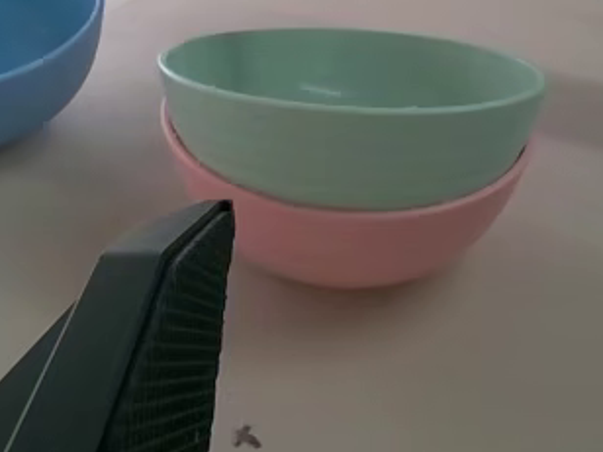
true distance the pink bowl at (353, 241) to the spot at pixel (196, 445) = 15.9 centimetres.
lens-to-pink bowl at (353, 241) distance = 23.9 centimetres.
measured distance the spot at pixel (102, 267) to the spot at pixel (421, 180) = 15.8 centimetres.
